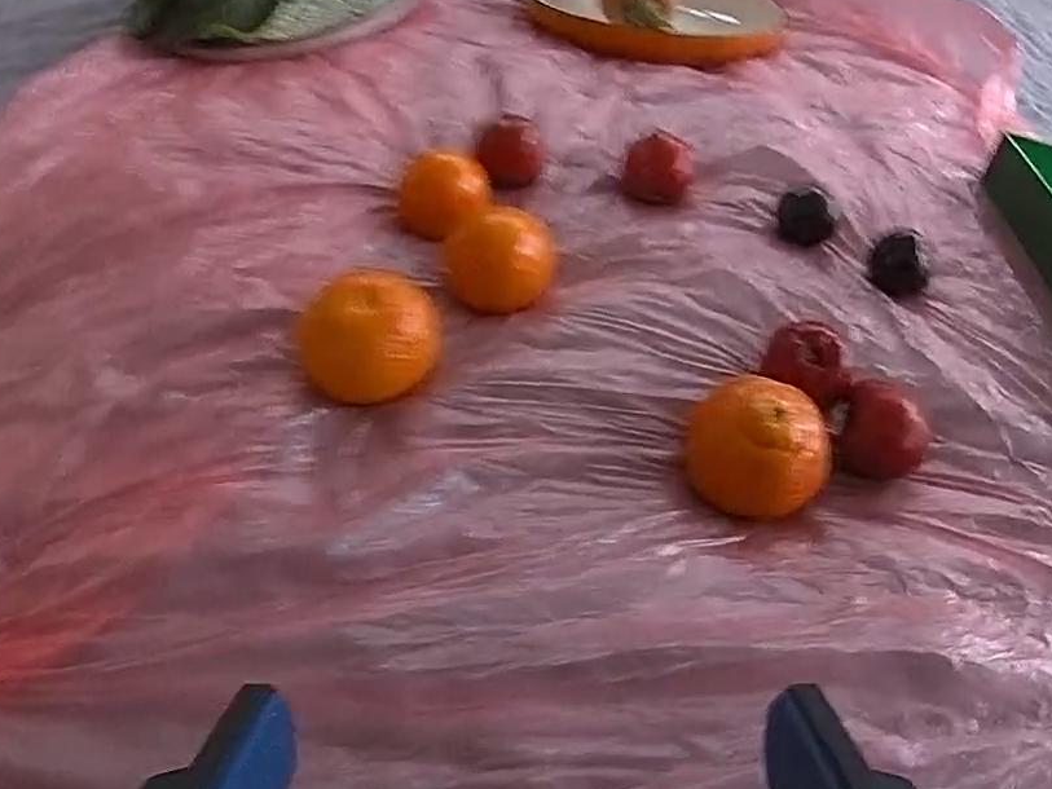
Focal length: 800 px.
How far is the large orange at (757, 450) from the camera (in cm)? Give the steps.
True size ≈ 4.3 cm
Edges: (757, 375), (757, 519)
Size in the image = 519 − 375 = 144 px
Distance = focal length × true size ÷ size in the image = 800 × 4.3 ÷ 144 = 23.9 cm
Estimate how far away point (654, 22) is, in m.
0.40
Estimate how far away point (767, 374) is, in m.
0.26
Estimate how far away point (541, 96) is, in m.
0.37
